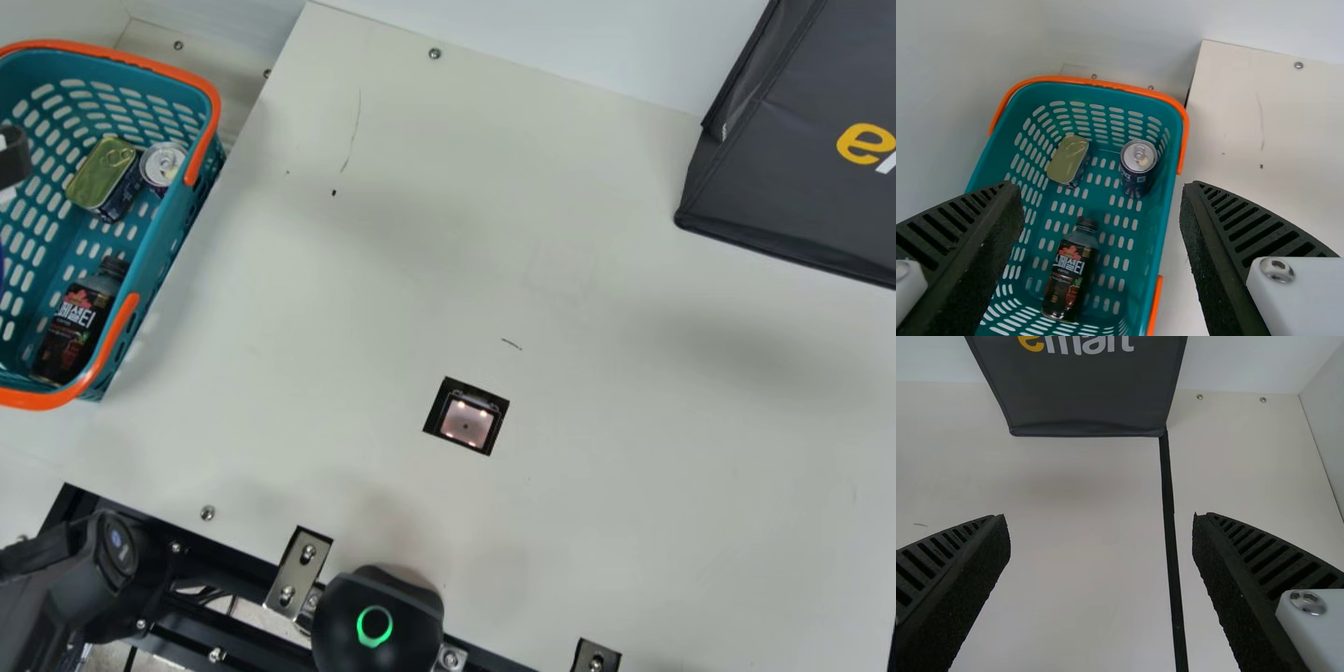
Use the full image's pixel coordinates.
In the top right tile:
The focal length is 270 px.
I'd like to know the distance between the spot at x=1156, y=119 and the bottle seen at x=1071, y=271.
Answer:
Around 27.4 centimetres.
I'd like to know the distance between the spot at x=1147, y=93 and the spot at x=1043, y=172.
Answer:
Around 24.6 centimetres.
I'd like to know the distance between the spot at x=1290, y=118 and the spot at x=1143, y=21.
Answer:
Around 30.2 centimetres.
